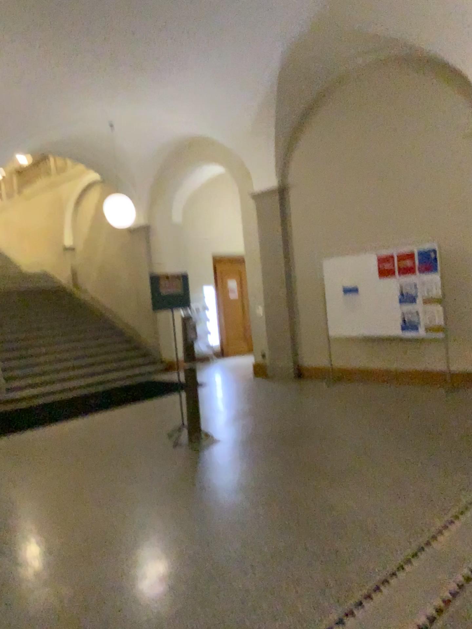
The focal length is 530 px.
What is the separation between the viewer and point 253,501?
12.1 feet

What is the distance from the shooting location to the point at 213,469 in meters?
4.43

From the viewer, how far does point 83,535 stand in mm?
3352

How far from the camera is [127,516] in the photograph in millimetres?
3609

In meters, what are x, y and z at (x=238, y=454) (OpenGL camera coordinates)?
(0.03, -1.34, -4.77)

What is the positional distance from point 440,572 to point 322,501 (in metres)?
1.05

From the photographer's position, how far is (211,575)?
2.76 m

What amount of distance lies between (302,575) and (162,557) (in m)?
0.81

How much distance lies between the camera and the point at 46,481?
4430 mm

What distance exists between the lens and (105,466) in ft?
15.5

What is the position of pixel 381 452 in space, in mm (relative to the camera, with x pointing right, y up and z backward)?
(1246, -1233, -4477)

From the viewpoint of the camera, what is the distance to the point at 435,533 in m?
3.04

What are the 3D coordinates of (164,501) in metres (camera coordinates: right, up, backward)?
(-0.51, -1.41, -3.82)

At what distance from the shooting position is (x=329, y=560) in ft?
9.25
